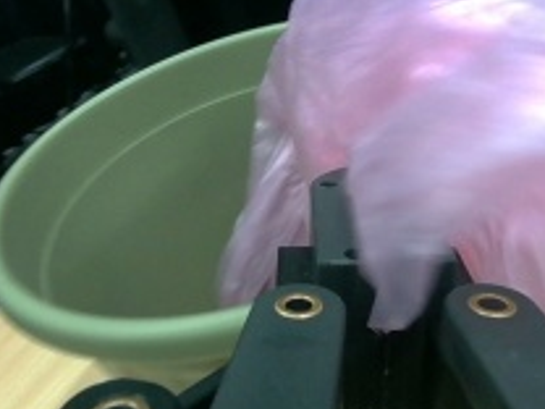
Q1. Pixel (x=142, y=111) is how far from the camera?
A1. 31.5 cm.

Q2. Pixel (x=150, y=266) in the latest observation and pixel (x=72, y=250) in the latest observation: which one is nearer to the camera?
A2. Pixel (x=72, y=250) in the latest observation.

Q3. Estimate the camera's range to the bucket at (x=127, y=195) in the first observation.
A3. 30.9 cm.

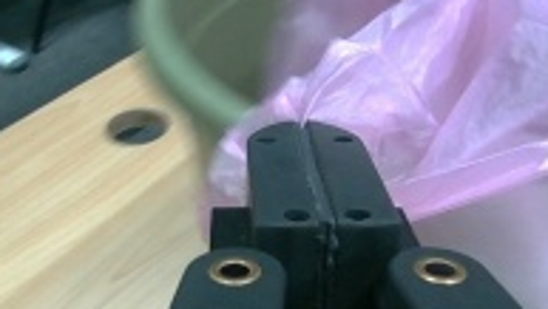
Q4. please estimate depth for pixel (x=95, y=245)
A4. 38.2 cm.

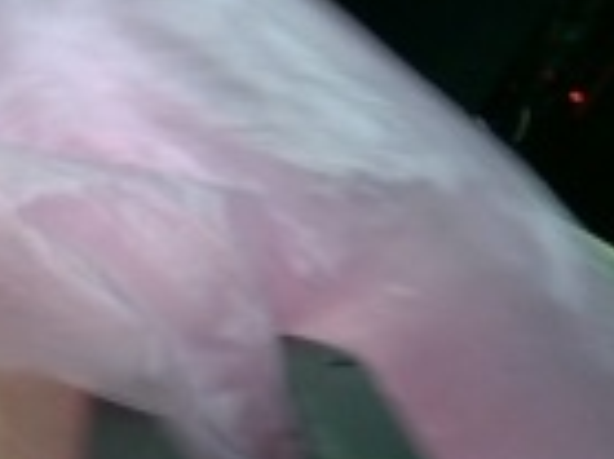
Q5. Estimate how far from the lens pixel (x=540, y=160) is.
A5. 223.7 cm.

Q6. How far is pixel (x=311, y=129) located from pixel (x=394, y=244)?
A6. 1.7 cm.

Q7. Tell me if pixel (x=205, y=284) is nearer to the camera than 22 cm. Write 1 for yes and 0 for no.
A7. 1

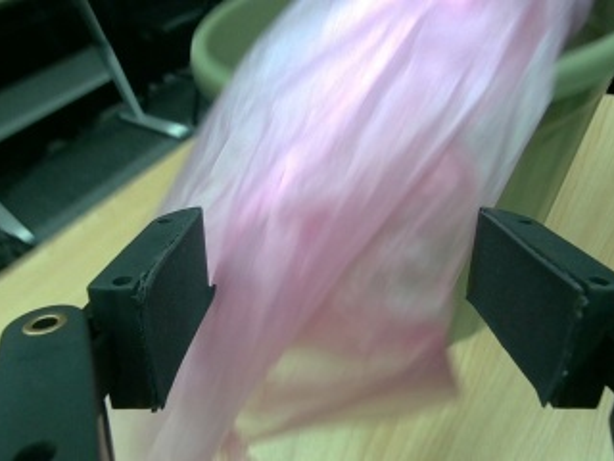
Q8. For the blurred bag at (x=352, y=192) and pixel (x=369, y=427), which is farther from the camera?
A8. Pixel (x=369, y=427).

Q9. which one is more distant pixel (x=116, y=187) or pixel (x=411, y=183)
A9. Pixel (x=116, y=187).

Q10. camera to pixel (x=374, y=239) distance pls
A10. 10.4 cm.

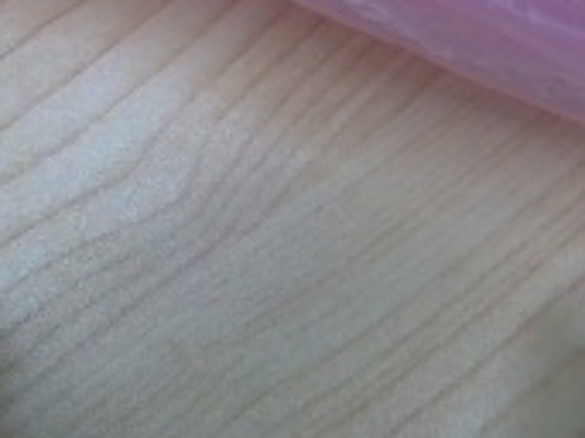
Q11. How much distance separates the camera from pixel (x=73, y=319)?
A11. 10.0 cm.

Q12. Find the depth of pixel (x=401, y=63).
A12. 12.5 cm.

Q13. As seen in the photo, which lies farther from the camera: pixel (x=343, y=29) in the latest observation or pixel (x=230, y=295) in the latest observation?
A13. Pixel (x=343, y=29) in the latest observation.

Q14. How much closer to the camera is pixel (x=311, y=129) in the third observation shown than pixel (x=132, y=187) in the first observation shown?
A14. 19.9 cm.

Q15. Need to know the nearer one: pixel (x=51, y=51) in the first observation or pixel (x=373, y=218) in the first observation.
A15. Pixel (x=373, y=218) in the first observation.

